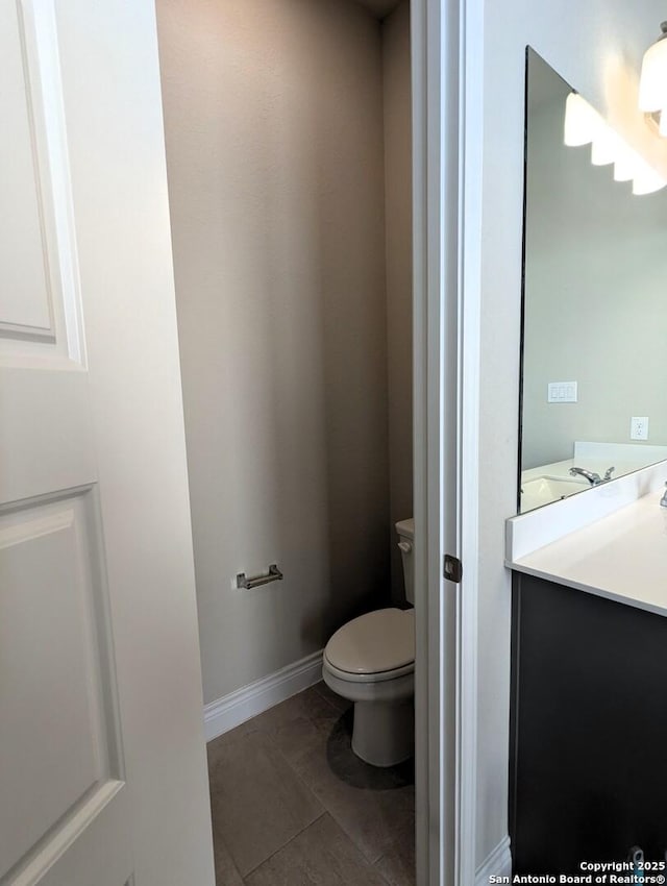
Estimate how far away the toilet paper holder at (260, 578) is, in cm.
172.0
